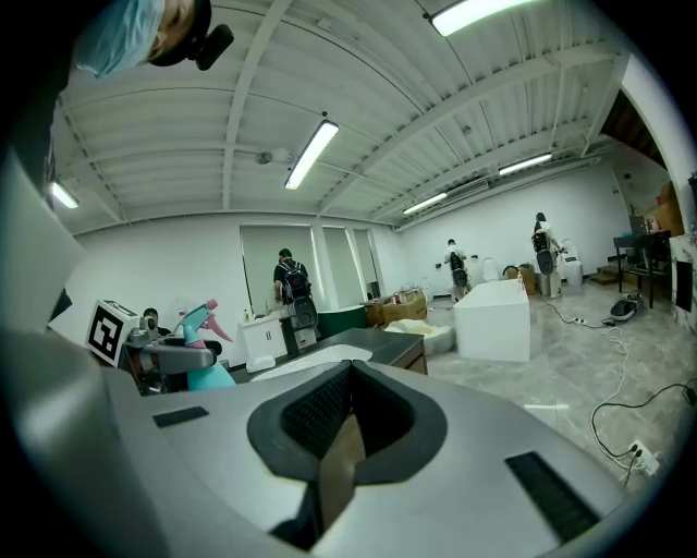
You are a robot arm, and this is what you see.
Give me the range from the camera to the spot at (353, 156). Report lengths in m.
Close to 2.18 m.
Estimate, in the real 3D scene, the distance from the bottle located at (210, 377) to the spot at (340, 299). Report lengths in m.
Somewhere around 3.65 m.
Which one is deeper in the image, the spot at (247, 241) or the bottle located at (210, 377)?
The spot at (247, 241).
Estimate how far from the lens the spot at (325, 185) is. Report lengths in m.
The depth is 2.83 m.
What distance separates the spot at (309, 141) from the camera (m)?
The camera is 1.42 m from the spot at (309, 141).
